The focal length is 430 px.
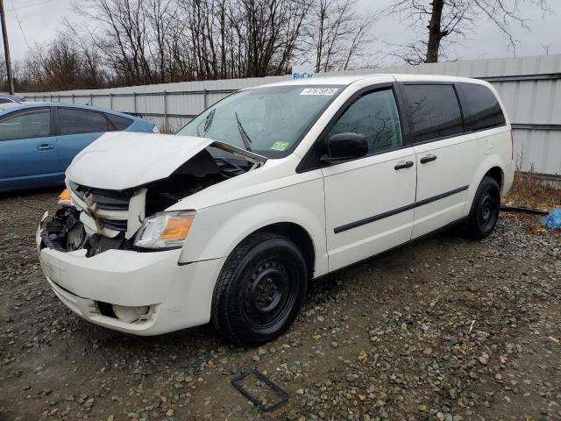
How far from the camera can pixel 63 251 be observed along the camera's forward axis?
2.69m

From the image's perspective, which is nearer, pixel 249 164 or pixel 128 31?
pixel 249 164

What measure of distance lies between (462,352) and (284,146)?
5.86 ft

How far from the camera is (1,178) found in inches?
252

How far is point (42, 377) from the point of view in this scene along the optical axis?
2531 mm

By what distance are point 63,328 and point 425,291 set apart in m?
2.84

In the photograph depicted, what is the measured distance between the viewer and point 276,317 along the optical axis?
2.90 meters

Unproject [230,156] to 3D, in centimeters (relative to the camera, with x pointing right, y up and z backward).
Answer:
(-34, 38, -299)

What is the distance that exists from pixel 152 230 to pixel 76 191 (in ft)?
3.10

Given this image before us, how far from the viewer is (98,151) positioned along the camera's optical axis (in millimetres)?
3012

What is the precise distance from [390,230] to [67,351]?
2512 mm

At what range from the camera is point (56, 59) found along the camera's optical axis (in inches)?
1439

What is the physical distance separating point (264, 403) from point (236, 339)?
48 cm

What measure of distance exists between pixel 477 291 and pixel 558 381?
119cm

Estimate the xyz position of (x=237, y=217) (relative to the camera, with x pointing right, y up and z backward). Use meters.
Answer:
(-0.26, -0.04, -2.54)

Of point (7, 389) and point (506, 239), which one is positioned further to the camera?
point (506, 239)

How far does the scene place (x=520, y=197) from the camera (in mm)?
6887

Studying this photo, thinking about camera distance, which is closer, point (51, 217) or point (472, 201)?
point (51, 217)

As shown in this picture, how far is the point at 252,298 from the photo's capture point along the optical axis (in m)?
2.68

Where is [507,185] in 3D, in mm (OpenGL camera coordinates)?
(2646, 292, -5008)

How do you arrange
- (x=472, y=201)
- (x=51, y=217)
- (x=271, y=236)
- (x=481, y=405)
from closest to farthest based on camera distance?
(x=481, y=405), (x=271, y=236), (x=51, y=217), (x=472, y=201)

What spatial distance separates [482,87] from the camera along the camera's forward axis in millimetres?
4676

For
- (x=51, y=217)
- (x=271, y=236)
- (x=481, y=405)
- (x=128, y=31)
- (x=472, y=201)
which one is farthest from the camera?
(x=128, y=31)
